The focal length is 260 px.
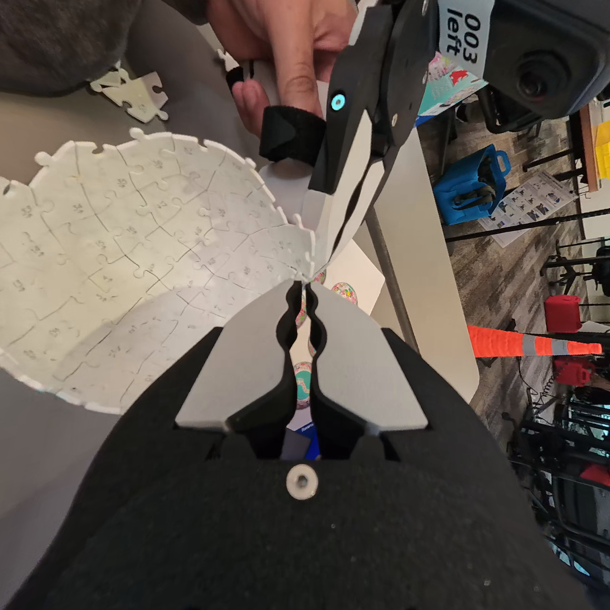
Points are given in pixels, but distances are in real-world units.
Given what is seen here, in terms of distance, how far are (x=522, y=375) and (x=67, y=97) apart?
3654mm

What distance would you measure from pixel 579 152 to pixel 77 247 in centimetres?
234.3

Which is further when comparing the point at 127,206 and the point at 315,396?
the point at 127,206

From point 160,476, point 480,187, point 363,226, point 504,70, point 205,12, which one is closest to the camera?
point 160,476

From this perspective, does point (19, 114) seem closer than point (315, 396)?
No

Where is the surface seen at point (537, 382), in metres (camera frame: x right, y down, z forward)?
(2.756, 0.917, 3.035)

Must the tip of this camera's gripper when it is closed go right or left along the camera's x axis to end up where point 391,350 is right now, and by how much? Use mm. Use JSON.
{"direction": "right", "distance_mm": 29}

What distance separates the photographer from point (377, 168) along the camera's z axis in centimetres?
16.3

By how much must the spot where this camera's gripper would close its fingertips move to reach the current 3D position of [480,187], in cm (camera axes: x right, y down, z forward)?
(103.7, -68.6, 137.1)

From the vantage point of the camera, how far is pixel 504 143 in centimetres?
260.1

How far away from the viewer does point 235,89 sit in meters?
0.163

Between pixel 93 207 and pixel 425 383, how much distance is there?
0.173 m

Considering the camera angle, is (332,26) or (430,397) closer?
(430,397)

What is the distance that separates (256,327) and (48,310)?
0.102m

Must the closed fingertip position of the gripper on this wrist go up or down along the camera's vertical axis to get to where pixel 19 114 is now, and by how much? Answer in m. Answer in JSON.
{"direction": "up", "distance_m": 0.095}

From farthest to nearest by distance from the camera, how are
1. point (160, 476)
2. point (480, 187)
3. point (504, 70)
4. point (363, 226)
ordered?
point (480, 187) → point (363, 226) → point (504, 70) → point (160, 476)

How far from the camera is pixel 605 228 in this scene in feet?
15.190

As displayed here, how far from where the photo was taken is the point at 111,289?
15.3cm

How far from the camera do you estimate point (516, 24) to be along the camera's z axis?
105mm

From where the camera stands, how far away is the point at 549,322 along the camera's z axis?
3.316 meters

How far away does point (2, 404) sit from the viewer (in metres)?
0.136

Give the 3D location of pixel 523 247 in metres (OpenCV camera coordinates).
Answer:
(2.451, -0.646, 2.868)

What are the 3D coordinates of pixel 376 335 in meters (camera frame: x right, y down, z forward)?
(0.026, 0.011, 0.092)

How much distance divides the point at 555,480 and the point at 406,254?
2636 millimetres

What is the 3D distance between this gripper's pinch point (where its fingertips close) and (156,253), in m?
0.103

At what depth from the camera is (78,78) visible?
5.93 inches

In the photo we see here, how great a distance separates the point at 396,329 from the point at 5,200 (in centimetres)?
34.9
